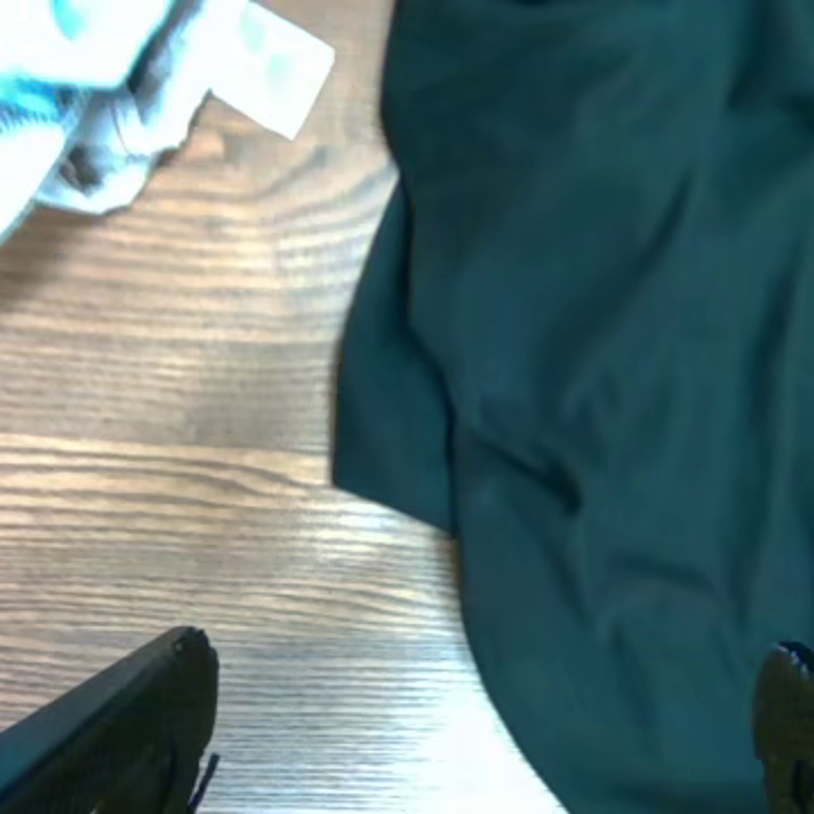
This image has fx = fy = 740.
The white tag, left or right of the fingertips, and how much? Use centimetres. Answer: 8.4 to the left
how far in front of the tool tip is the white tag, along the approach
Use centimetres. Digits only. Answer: 24.3
